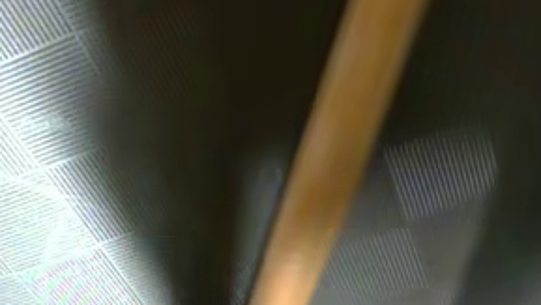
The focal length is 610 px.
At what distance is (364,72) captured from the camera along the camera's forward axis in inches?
2.47

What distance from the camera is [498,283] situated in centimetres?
8.3

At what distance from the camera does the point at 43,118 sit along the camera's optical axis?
0.07 meters

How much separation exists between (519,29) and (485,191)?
0.02 meters

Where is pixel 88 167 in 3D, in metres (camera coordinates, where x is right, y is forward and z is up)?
(-0.021, 0.071, -0.002)

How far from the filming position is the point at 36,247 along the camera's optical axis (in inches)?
3.03

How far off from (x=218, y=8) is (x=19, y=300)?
0.05m

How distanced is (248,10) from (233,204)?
0.079ft

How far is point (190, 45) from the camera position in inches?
2.52

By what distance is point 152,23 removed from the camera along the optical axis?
0.206 ft

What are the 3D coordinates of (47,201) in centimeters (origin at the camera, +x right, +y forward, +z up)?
(-2.6, 7.3, -0.6)

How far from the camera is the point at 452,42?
0.203 feet

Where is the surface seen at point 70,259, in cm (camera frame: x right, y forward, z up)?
(-2.5, 7.8, -1.4)

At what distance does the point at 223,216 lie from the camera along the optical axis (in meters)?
0.08

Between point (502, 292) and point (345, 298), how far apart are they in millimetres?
24

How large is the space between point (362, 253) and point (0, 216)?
0.04 metres

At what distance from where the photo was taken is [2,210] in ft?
0.24

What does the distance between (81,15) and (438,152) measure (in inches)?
1.60
